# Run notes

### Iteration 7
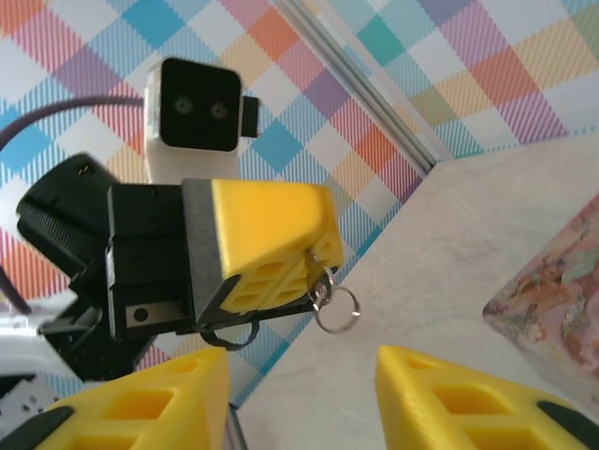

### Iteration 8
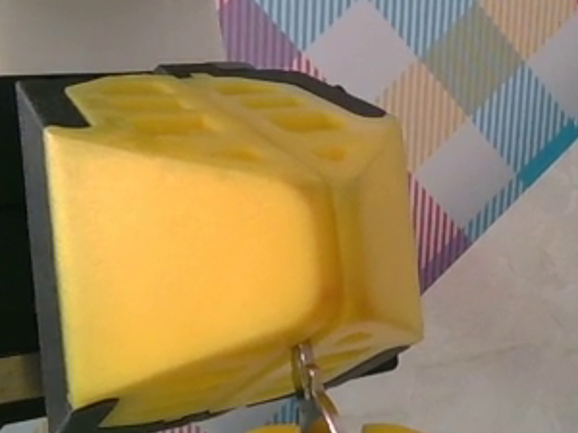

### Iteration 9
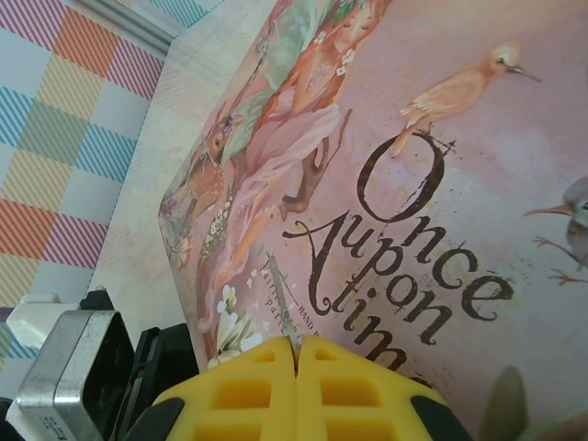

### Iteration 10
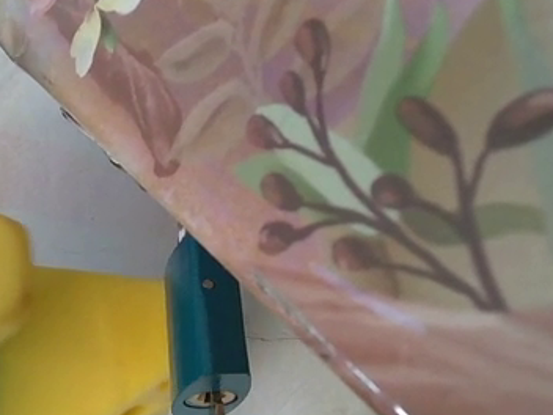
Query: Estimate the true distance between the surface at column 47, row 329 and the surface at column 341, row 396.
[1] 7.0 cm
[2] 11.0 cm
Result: 1
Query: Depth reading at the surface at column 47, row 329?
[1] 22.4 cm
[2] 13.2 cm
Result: 2
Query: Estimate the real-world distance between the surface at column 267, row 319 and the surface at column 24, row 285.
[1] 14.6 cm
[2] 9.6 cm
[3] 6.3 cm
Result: 2
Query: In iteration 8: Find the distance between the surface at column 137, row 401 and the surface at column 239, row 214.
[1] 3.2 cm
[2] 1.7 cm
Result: 1
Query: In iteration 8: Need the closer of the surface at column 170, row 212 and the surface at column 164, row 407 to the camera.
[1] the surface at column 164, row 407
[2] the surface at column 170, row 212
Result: 2
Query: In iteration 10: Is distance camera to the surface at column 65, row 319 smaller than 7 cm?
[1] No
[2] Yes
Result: 1
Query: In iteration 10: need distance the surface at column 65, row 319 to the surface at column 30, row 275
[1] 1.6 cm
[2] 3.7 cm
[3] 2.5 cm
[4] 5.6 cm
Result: 4
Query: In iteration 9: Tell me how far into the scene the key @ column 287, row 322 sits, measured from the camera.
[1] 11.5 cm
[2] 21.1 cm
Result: 1
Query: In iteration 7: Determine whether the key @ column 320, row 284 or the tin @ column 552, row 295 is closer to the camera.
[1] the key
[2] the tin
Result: 1
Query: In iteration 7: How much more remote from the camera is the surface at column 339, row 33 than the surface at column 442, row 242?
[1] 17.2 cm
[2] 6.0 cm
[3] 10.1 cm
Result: 1
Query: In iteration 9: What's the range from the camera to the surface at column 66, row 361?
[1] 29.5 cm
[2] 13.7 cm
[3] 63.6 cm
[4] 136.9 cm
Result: 2
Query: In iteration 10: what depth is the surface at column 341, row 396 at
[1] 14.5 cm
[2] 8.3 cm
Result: 1
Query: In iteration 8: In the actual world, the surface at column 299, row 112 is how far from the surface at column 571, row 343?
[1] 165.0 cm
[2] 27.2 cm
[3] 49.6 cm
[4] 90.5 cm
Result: 3
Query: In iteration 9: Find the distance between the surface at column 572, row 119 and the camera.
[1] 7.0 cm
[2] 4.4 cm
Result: 1
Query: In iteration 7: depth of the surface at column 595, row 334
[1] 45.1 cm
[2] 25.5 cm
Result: 2
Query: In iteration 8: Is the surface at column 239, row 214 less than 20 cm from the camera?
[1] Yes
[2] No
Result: 1
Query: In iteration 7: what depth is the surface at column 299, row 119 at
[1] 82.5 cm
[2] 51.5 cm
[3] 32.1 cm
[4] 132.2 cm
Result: 1
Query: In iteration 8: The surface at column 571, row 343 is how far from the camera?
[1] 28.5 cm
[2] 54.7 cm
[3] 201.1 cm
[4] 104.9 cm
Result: 2
